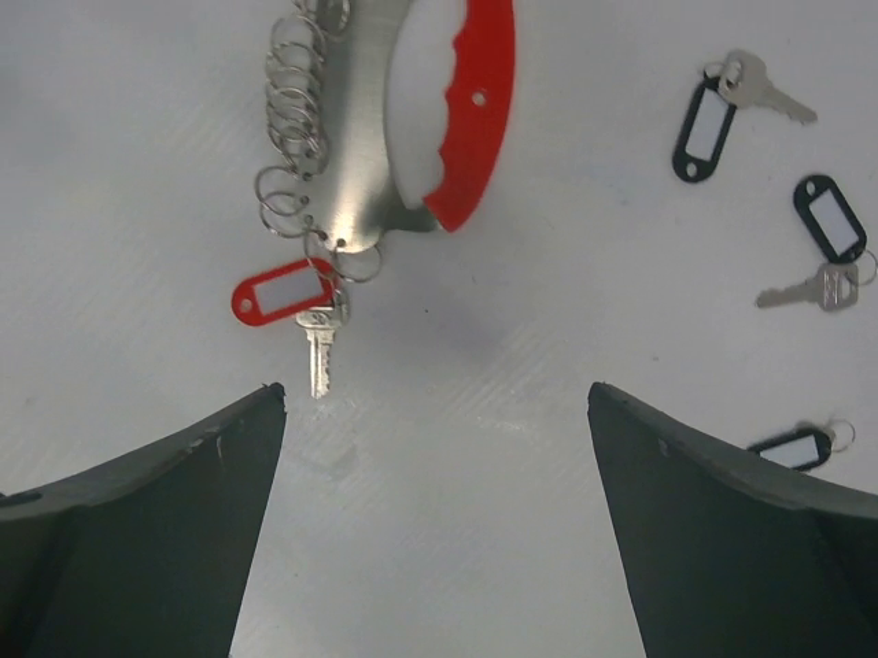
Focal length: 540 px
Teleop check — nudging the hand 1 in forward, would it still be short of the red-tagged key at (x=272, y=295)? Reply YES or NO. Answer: YES
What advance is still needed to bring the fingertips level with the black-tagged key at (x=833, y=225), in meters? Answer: 0.123 m ahead.
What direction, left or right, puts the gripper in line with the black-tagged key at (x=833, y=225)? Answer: It's right for the black-tagged key at (x=833, y=225).
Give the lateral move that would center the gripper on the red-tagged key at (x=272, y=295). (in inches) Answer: Roughly 3.0 in to the left for the red-tagged key at (x=272, y=295).
